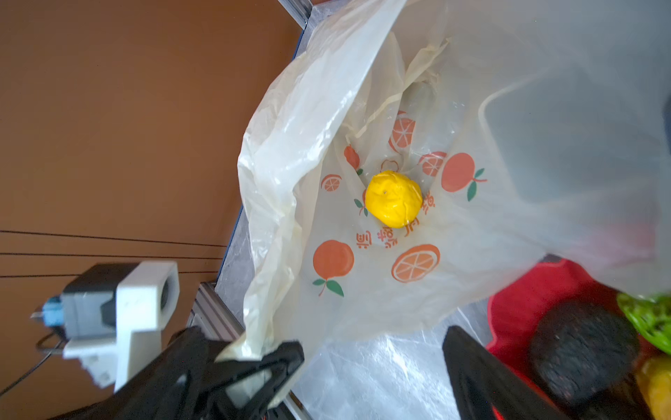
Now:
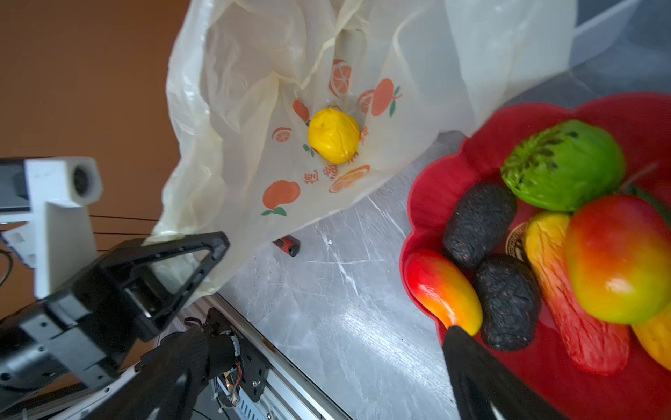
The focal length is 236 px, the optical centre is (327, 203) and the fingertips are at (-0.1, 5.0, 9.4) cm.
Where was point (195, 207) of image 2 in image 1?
[274, 316]
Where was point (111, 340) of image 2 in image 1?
out of view
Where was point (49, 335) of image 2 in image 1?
out of view
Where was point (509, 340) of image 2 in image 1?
out of view
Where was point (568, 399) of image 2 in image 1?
out of view
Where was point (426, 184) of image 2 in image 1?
[513, 288]
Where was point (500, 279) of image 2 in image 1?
out of view
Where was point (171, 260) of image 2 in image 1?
[246, 379]
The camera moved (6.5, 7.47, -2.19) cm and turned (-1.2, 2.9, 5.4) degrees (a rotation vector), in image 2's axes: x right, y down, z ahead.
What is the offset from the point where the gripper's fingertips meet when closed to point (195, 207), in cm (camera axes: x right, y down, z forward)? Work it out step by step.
Match in image 1: (274, 316)
Lens distortion: small
Without the rotation = (274, 316) rotated by (1.2, -2.9, -5.4) degrees = (273, 316)
Disparity in y = 316 − 207 = 109 px
Pixels from centre = 316 − 203 = 113 px
Depth = (focal length × move down − pixels from centre × move ahead) ÷ disparity = (236 × 7.47 − 113 × (-2.19)) ÷ 109 = (1762.92 − (-247.47)) ÷ 109 = 2010.39 ÷ 109 = 18.4 cm
Right of the camera = (x − centre x) × depth ÷ focal length = (195 − 327) × 18.4 ÷ 236 = -10.3 cm
Down from the camera = (y − centre y) × depth ÷ focal length = (207 − 203) × 18.4 ÷ 236 = 0.3 cm
Offset = (right, down, depth) − fingertips = (-10.3, 0.3, 18.4) − (-0.1, 5.0, 9.4) = (-10.2, -4.7, 9.0) cm
Would closing now pinch that exact spot? no
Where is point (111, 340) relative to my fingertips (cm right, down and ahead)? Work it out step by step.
Match in image 1: out of view, so can't triangulate
Depth ≈ 16.1 cm
Right of the camera ≈ -14.8 cm
Down from the camera ≈ 8.8 cm
Offset = (right, down, depth) − fingertips = (-14.8, 8.8, 16.1) − (-0.1, 5.0, 9.4) = (-14.7, 3.8, 6.7) cm
Would closing now pinch that exact spot? no
